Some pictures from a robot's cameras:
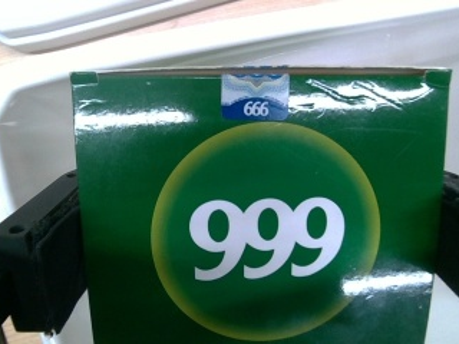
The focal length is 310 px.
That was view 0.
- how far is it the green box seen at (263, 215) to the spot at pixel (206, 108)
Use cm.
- 2.8 cm.
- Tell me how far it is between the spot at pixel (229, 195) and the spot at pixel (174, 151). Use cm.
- 1.6 cm.
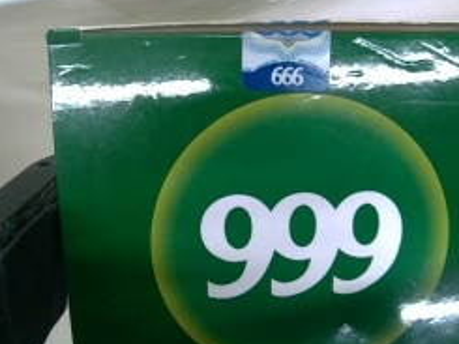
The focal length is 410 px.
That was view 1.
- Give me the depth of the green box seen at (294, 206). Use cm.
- 7.2 cm.
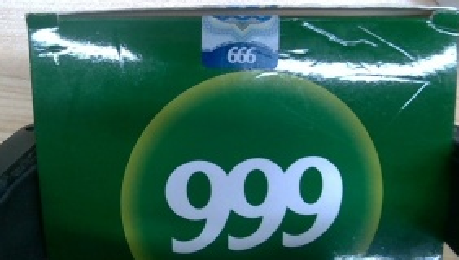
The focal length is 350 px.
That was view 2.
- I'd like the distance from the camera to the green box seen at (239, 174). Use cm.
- 7.1 cm.
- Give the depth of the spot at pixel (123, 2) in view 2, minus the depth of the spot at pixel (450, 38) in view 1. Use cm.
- 6.7 cm.
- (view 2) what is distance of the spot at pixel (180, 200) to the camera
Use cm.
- 7.1 cm.
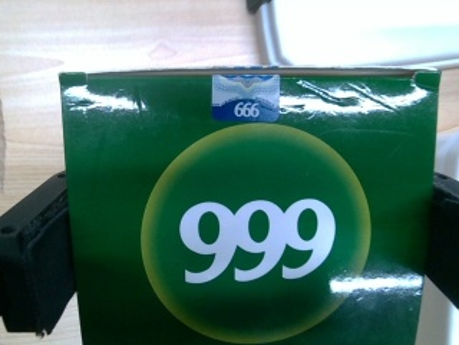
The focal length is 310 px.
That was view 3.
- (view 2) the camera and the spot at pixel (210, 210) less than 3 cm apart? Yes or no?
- No.
